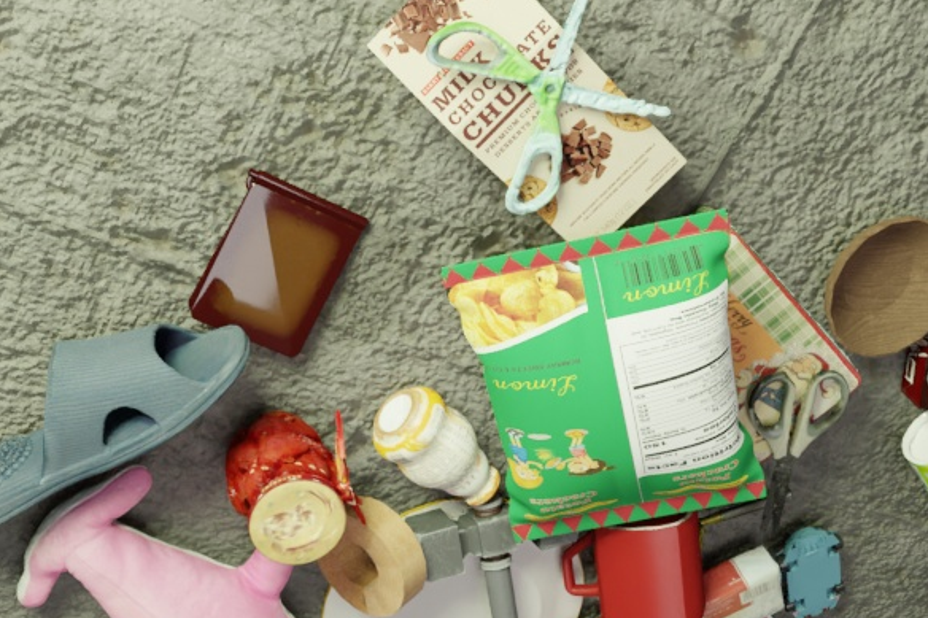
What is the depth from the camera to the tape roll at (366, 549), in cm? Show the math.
Edge pixels: (405, 520), (348, 603)
Physical size across the line of sight ≈ 7.8 cm
Size in pixels = √((405 − 348)² + (603 − 520)²) = 101 px
Focal length ≈ 1460 px
Distance = focal length × physical size ÷ size in pixels = 1460 × 7.8 ÷ 101 = 112.8 cm
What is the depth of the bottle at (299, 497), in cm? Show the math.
Edge pixels: (254, 419), (326, 555)
Physical size across the line of sight ≈ 11.3 cm
Size in pixels = √((326 − 254)² + (555 − 419)²) = 154 px
Distance = focal length × physical size ÷ size in pixels = 1460 × 11.3 ÷ 154 = 107.1 cm
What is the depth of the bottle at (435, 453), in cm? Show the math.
Edge pixels: (382, 402), (495, 494)
Physical size across the line of sight ≈ 11.1 cm
Size in pixels = √((495 − 382)² + (494 − 402)²) = 146 px
Distance = focal length × physical size ÷ size in pixels = 1460 × 11.1 ÷ 146 = 111.0 cm
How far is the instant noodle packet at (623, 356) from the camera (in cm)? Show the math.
Edge pixels: (584, 241), (640, 521)
Physical size across the line of sight ≈ 20.6 cm
Size in pixels = √((640 − 584)² + (521 − 241)²) = 286 px
Distance = focal length × physical size ÷ size in pixels = 1460 × 20.6 ÷ 286 = 105.2 cm
